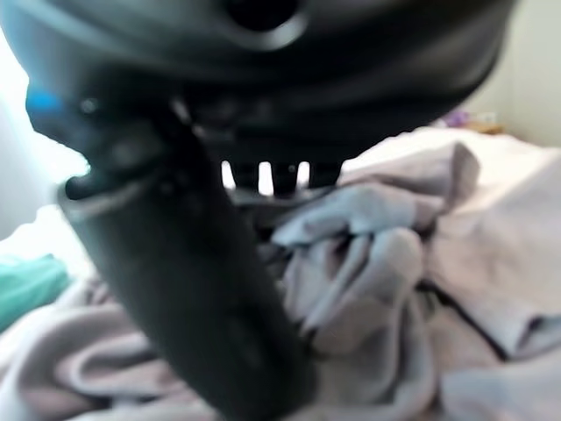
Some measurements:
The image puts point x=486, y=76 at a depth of 64 millimetres.
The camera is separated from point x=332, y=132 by 66 millimetres.
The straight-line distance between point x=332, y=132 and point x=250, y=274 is 41 millimetres.
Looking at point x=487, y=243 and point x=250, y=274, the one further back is point x=487, y=243.
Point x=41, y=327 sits 110 millimetres from the camera.
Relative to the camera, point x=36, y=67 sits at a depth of 47 millimetres.
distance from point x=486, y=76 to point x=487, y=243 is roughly 90 millimetres
